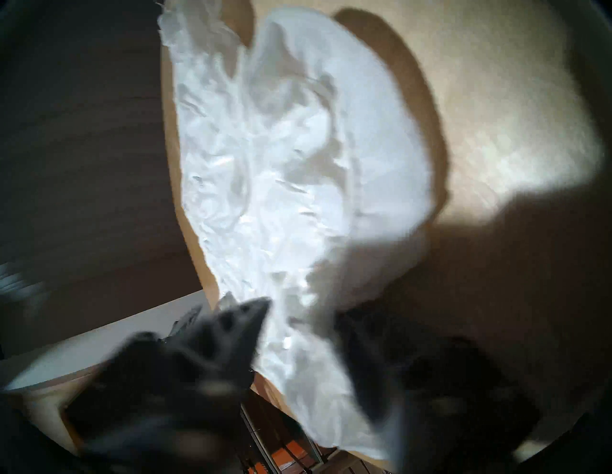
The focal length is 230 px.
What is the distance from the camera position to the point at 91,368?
3.399 ft

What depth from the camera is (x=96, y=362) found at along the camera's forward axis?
3.493 feet

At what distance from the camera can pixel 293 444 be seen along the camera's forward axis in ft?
5.545

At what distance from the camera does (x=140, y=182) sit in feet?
3.923

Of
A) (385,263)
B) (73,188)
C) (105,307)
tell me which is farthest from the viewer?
(105,307)

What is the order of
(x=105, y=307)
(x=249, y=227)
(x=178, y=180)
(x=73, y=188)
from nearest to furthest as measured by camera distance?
(x=249, y=227) → (x=178, y=180) → (x=73, y=188) → (x=105, y=307)

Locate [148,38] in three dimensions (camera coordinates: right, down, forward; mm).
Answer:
(-532, -677, 632)

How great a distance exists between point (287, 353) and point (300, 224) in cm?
12.0

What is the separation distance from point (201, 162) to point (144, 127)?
100.9 cm

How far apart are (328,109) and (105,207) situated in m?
1.617

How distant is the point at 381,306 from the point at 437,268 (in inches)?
1.34

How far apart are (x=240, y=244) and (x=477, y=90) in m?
0.197

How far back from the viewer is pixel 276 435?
1642mm

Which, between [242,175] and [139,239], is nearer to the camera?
[242,175]

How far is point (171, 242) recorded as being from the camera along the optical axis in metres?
1.878

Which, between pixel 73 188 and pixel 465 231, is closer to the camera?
pixel 465 231

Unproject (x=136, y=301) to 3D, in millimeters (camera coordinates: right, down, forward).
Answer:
(-1332, 537, 1706)

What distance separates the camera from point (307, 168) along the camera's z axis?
92 millimetres

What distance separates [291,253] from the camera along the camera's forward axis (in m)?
0.133

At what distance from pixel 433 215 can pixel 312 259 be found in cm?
6.1

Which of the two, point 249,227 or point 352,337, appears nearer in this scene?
point 352,337

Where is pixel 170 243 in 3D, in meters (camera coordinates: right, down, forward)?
(-1.113, 0.078, 1.884)

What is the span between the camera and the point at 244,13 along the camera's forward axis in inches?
4.31
